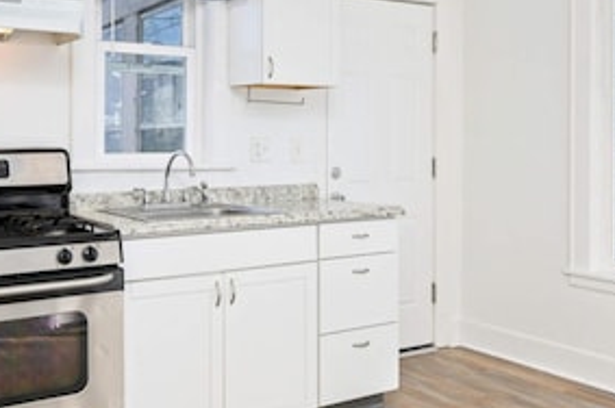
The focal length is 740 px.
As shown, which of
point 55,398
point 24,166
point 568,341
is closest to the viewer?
point 55,398

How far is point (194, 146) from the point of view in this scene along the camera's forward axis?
11.7ft

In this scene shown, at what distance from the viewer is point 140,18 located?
11.0 feet

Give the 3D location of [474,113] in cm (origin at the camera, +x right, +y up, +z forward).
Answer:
(95, 53, 455)

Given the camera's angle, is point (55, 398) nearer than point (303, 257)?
Yes

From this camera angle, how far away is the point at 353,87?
13.5 ft

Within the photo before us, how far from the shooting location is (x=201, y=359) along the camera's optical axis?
283cm

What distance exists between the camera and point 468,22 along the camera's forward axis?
4545 millimetres

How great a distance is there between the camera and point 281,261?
10.1 ft

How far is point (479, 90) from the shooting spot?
4.51m

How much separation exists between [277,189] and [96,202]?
1.00 m

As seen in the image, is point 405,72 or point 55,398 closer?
point 55,398

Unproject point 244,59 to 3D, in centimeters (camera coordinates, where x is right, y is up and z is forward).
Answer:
(-30, 68, 345)

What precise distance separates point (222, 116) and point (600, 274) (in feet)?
6.73

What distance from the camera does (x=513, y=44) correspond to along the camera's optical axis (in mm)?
4337

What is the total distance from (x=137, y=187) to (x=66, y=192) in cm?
43

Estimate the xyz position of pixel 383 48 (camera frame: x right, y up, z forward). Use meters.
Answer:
(0.40, 0.87, 4.23)

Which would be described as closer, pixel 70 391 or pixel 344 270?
pixel 70 391

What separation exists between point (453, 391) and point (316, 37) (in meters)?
1.86

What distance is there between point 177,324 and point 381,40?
220 cm

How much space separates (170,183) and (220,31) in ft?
2.57

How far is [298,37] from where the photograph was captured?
3.47 meters

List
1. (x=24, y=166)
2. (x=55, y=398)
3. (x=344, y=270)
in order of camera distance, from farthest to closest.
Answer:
(x=344, y=270) > (x=24, y=166) > (x=55, y=398)
